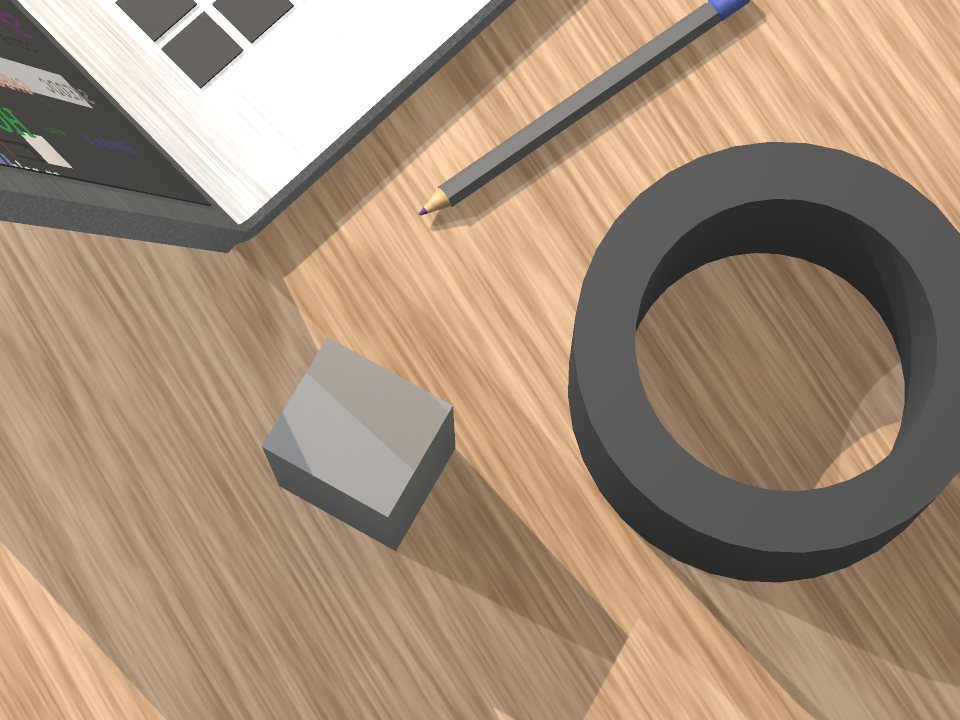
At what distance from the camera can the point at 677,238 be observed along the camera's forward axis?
599mm

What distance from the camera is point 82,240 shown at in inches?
25.58

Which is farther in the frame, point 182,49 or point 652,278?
point 182,49

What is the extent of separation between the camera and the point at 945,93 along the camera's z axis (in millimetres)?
659

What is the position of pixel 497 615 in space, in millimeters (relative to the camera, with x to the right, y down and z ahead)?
(5, 68, 624)

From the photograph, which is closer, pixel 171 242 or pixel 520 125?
pixel 171 242

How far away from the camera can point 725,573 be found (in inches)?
24.45

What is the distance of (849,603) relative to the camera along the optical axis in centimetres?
62.4

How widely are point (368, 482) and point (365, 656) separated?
0.06 m

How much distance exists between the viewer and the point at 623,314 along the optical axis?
0.59 m

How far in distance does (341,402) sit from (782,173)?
0.13 metres

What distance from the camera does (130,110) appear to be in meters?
0.65

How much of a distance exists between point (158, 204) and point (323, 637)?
124 mm

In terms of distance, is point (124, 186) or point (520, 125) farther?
point (520, 125)

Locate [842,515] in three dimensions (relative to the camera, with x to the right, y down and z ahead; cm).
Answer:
(9.0, 3.8, 58.1)

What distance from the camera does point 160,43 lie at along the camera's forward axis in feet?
2.13

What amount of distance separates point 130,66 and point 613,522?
182 mm
